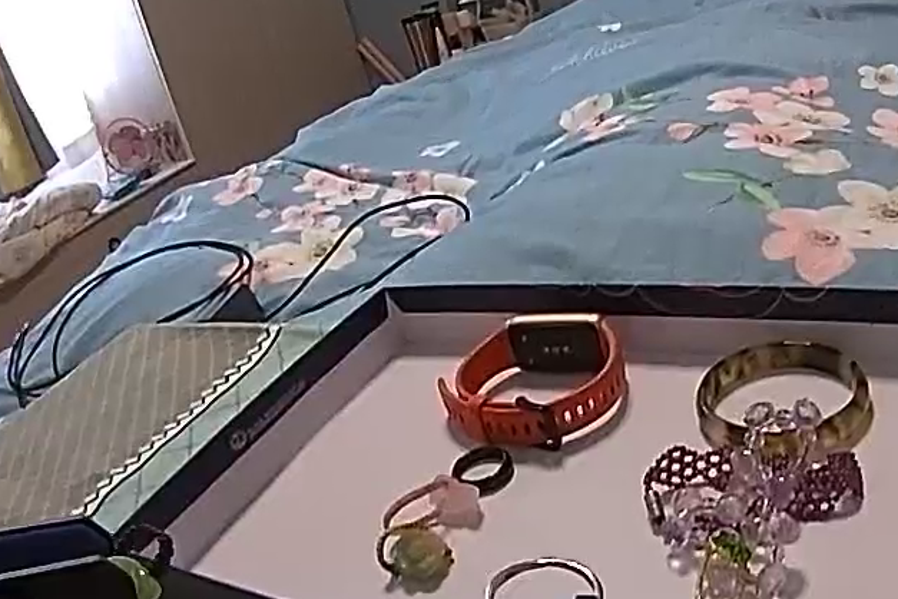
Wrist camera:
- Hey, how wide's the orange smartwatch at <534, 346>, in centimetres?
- ~7.1 centimetres
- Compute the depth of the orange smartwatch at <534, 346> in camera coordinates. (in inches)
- ~14.1 inches
